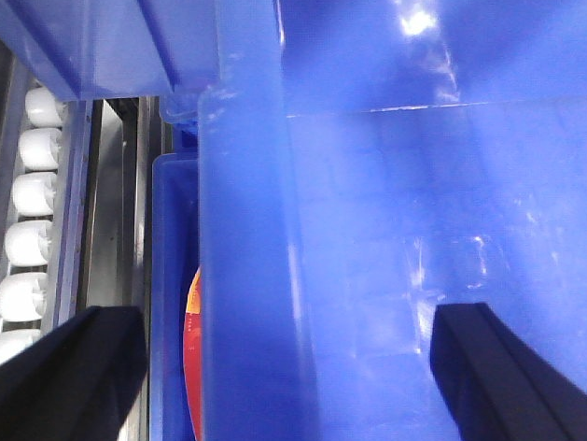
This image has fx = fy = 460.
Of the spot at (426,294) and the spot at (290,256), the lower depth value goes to the spot at (290,256).
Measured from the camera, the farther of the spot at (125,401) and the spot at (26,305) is the spot at (26,305).
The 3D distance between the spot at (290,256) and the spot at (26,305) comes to 0.267 m.
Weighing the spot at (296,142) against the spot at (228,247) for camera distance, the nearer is the spot at (228,247).
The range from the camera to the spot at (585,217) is 0.287 m.
